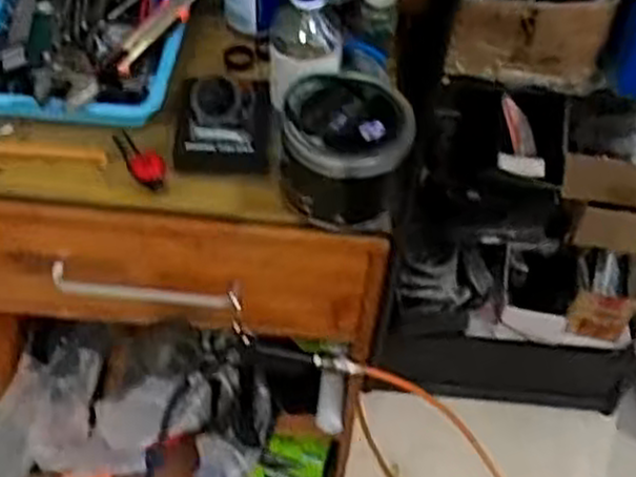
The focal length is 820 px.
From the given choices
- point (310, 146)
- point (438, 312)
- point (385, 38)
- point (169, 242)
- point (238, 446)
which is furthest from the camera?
point (438, 312)

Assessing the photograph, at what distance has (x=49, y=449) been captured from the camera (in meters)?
1.14

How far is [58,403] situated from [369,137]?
647 mm

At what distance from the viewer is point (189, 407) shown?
109.0cm

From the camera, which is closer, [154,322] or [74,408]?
[154,322]

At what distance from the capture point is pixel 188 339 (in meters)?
0.93

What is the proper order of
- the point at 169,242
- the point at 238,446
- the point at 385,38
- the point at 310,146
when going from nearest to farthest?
the point at 310,146
the point at 169,242
the point at 385,38
the point at 238,446

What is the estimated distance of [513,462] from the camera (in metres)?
1.53

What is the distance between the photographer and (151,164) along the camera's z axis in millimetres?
819

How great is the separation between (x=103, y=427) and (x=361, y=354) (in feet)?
1.21

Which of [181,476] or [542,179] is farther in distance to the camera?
[181,476]

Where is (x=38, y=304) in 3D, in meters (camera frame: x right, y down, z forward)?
(-0.319, 0.075, 0.937)

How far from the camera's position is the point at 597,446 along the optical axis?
1.46m

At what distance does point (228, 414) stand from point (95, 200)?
41.2cm

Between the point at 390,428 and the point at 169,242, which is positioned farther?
the point at 390,428

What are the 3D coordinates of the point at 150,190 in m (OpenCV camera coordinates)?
(-0.172, -0.049, 0.844)

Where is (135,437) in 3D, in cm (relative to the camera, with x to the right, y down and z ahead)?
(-24.1, 26.2, 108.3)

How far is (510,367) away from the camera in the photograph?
4.822ft

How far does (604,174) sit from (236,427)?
0.62 m

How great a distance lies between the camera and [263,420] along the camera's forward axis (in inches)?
44.53

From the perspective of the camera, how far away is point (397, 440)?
59.87 inches

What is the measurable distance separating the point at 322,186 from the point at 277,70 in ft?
0.44

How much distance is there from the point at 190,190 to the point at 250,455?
44.8cm
